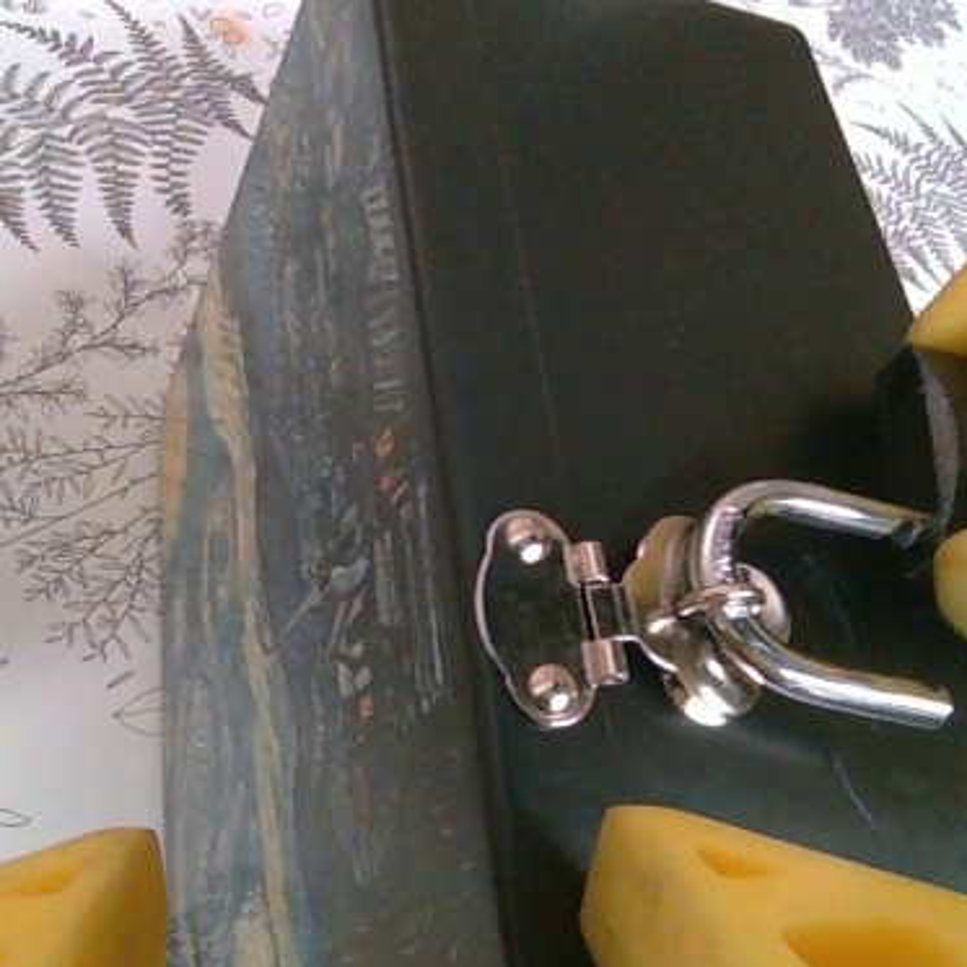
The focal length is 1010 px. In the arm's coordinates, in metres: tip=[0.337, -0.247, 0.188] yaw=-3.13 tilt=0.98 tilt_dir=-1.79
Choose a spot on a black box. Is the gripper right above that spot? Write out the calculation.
Black box: at (556, 263)
Going straight down, the gripper lands at: (242, 938)
Error right in the picture ≈ 0.021 m
Error up in the picture ≈ 0.075 m
Picture right, in the arm's axes = (cos(yaw), sin(yaw)) = (cos(-3.13), sin(-3.13)) = (-1.000, -0.012)
Picture up, in the arm's axes = (-sin(yaw), cos(yaw)) = (0.012, -1.000)
Move = error right * picture right + error up * picture up = 0.021 * (-1.000, -0.012) + 0.075 * (0.012, -1.000) = (-0.020, -0.075) m
Goal = tip + move = (0.337, -0.247) + (-0.020, -0.075) = (0.317, -0.322) m
Distance to move = sqrt((-0.020)^2 + (-0.075)^2) = 0.078 m
Lined up (within 0.02 m)? 0.078 >= 0.02, so no
